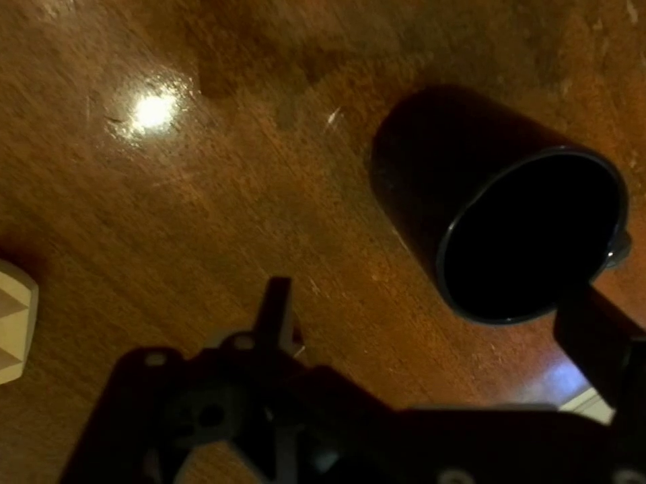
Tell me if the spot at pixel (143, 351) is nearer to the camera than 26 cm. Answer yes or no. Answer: Yes.
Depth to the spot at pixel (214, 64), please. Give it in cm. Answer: Roughly 22.3 cm.
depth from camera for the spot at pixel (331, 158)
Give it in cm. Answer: Roughly 25.8 cm.
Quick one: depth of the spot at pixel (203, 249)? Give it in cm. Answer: Roughly 26.8 cm.
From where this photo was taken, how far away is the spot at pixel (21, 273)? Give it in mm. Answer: Roughly 240 mm.
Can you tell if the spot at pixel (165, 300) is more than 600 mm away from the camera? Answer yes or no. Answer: No.
